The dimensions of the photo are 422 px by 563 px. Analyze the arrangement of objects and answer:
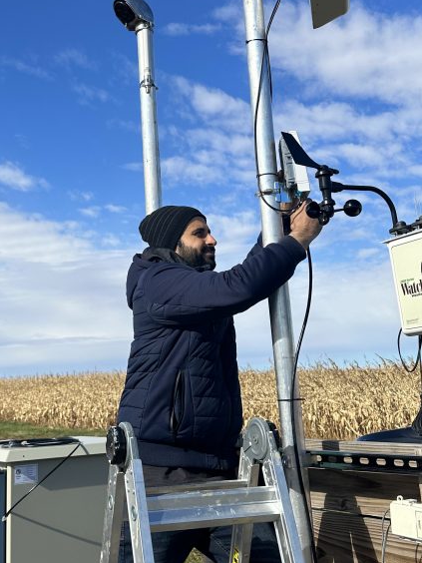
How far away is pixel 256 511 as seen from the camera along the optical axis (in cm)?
255

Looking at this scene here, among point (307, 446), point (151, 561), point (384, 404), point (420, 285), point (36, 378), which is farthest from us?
point (36, 378)

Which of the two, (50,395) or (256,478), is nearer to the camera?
(256,478)

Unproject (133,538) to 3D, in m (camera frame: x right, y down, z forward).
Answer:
(-0.25, 0.81, 2.35)

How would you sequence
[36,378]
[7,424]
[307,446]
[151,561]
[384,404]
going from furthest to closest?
[36,378] > [7,424] > [384,404] > [307,446] > [151,561]

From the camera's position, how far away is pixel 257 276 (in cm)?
273

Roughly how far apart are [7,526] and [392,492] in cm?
183

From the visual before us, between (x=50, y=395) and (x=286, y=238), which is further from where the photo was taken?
(x=50, y=395)

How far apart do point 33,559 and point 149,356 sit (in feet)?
4.44

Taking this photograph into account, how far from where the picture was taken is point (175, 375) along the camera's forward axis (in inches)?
117

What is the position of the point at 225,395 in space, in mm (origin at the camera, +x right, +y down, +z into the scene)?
(57, 472, 3063)

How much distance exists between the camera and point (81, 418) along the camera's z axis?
69.1 ft

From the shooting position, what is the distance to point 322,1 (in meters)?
3.45

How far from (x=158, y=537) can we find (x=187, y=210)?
56.0 inches

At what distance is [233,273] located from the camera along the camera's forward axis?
2774 mm

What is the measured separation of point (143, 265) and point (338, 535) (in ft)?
4.63

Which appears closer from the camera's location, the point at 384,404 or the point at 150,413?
the point at 150,413

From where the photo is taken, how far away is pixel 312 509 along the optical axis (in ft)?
10.8

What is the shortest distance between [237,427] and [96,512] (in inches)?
48.2

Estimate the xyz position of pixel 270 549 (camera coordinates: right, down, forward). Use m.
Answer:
(0.23, 1.08, 3.05)

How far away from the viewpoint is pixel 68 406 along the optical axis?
2166 cm

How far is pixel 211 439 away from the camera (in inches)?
117

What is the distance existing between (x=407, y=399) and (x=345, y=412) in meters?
1.30
